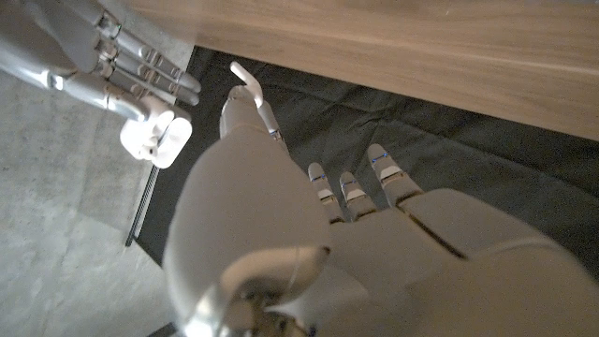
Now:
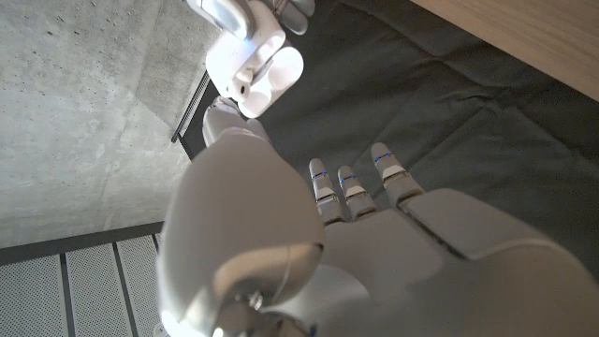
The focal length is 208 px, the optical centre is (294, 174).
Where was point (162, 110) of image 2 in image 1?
[111, 217]
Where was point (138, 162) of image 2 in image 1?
[87, 284]
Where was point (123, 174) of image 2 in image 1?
[68, 306]
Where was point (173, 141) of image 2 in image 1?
[128, 245]
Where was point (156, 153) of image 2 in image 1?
[109, 265]
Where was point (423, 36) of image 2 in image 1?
[321, 91]
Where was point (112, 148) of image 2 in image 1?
[53, 278]
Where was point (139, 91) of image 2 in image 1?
[83, 205]
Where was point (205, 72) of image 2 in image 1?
[152, 167]
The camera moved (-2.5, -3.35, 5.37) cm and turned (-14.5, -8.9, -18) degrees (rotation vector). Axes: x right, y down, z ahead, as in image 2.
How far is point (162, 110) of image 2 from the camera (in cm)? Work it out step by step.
In image 1: (111, 217)
Lens distortion: small, but non-square pixels can throw off triangulation
Depth by eye ~ 90.9 cm
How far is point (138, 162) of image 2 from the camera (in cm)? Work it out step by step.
In image 1: (87, 284)
Lens distortion: small, but non-square pixels can throw off triangulation
Depth by eye ~ 101.1 cm
